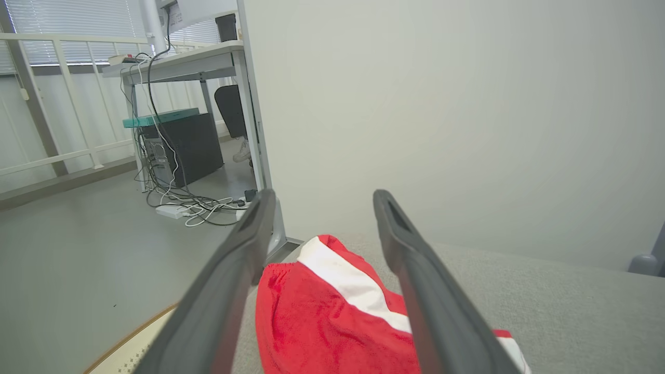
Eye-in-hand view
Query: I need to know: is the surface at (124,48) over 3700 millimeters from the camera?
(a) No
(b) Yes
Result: (a)
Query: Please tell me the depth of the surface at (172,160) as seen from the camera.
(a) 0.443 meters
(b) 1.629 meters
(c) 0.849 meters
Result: (b)
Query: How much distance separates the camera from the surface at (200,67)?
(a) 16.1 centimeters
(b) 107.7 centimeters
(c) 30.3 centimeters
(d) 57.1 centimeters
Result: (b)
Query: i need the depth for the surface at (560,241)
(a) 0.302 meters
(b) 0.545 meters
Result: (b)
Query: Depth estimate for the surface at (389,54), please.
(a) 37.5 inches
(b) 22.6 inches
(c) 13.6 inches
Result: (b)
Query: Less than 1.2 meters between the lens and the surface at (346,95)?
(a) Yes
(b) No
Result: (a)
